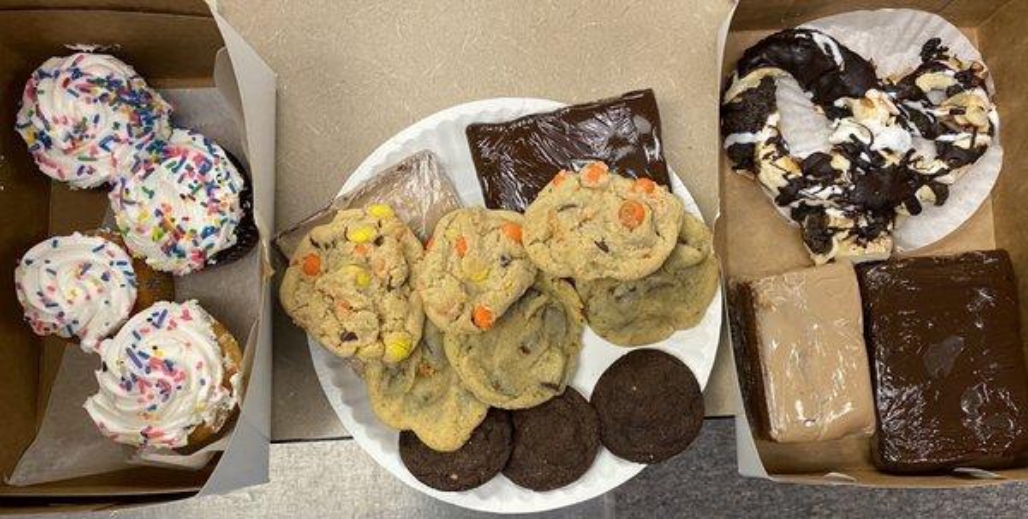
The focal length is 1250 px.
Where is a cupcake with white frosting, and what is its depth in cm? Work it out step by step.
Location: (167, 379)
Opposite edges: (101, 432), (227, 329)
Apparent span = sqrt((227 - 101)^2 + (432 - 329)^2) = 163 px
Real span ≈ 8.2 cm
Distance = focal length * real span / apparent span = 1250 * 8.2 / 163 = 62.9 cm
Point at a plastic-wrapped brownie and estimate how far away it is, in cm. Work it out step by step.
Location: (567, 146)
Opposite edges: (475, 167), (658, 127)
Apparent span = sqrt((658 - 475)^2 + (167 - 127)^2) = 187 px
Real span ≈ 10.0 cm
Distance = focal length * real span / apparent span = 1250 * 10.0 / 187 = 66.8 cm
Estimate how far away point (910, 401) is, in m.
0.672
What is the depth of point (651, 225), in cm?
61.3
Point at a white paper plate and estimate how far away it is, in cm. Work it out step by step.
Location: (890, 59)
Opposite edges: (847, 12), (956, 228)
Apparent span = sqrt((956 - 847)^2 + (228 - 12)^2) = 242 px
Real span ≈ 13.7 cm
Distance = focal length * real span / apparent span = 1250 * 13.7 / 242 = 70.8 cm
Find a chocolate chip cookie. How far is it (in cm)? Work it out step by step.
Location: (602, 225)
Opposite edges: (525, 228), (681, 221)
Apparent span = sqrt((681 - 525)^2 + (228 - 221)^2) = 156 px
Real span ≈ 7.6 cm
Distance = focal length * real span / apparent span = 1250 * 7.6 / 156 = 60.9 cm
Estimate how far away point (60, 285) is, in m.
0.642
